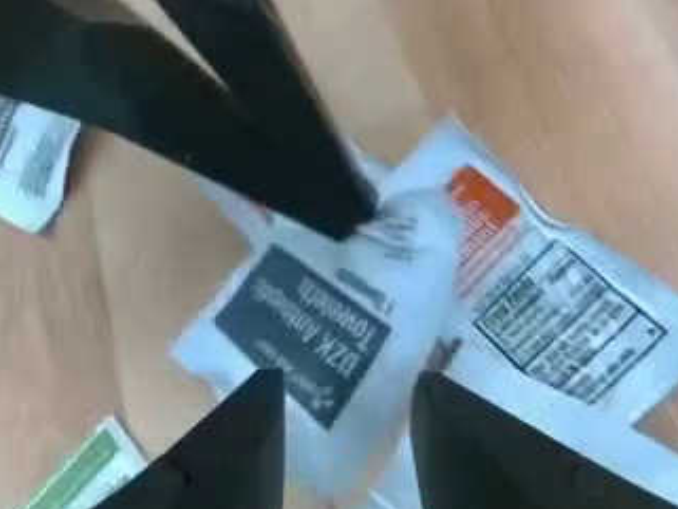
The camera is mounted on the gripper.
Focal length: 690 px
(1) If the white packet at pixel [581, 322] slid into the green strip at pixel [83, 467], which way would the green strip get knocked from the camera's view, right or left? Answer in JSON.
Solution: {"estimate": "left"}
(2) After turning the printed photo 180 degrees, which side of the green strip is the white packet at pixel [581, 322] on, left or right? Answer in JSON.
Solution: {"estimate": "left"}
